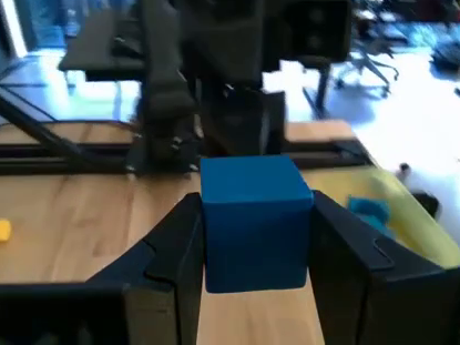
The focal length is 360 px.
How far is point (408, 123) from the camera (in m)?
2.735
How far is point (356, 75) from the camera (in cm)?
331.9
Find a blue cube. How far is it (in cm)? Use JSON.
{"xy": [255, 222], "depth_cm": 9.3}
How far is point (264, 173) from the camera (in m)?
0.104
